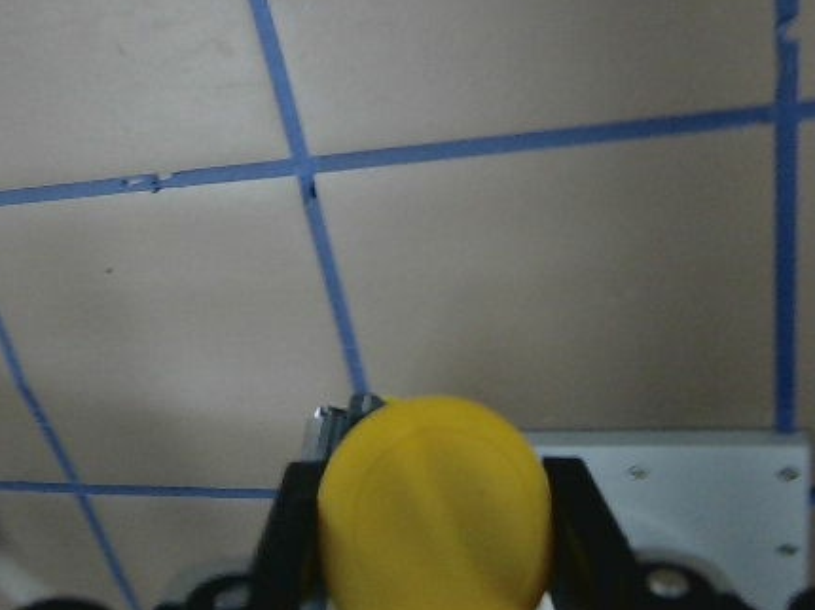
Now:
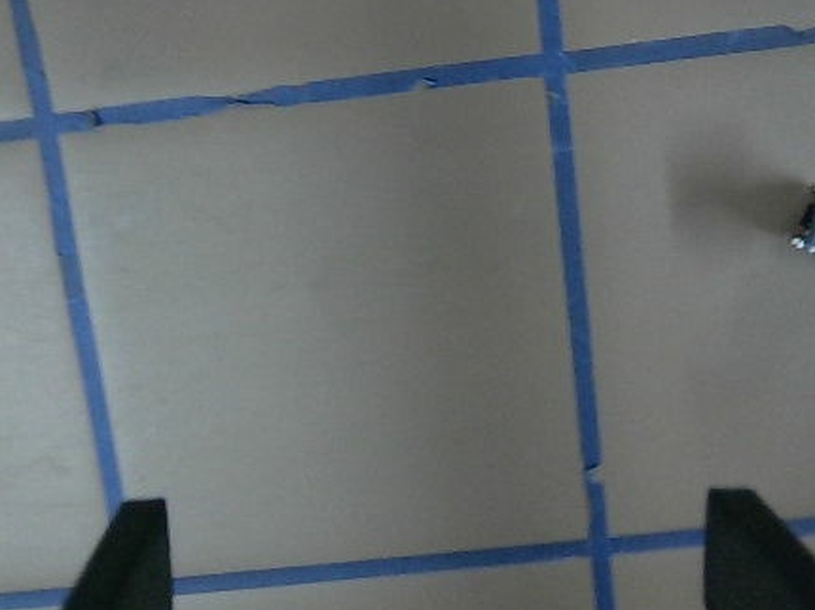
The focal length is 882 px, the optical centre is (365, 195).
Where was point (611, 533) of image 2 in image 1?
[802, 97]
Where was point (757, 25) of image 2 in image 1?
out of view
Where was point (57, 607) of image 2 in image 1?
[240, 182]
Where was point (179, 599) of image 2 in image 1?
[345, 174]
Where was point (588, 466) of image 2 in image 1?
[782, 20]
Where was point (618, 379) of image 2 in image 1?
out of view
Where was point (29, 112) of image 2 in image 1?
out of view
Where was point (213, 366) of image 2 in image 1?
out of view
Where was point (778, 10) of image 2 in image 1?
out of view
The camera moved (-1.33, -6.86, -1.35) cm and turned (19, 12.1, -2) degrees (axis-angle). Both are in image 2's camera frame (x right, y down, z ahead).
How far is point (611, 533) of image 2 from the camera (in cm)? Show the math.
Match in image 1: (802, 97)
Lens distortion: small
With the camera's turn undone = (802, 97) rotated by (-19, -12.1, 2) degrees = (592, 402)
Shift in y = 402 - 533 = -131 px
Pixels from centre = 402 - 195 = 207 px
Depth = (focal length · move down - pixels from centre · move ahead) / shift = (882 · (-6.86) - 207 · (-1.35)) / (-131) = (-6050.52 - (-279.45)) / (-131) = -5771.07 / (-131) = 44.1 cm
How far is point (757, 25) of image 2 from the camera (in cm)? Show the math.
Match in image 1: out of view, so can't triangulate
Depth by eye ≈ 39.7 cm
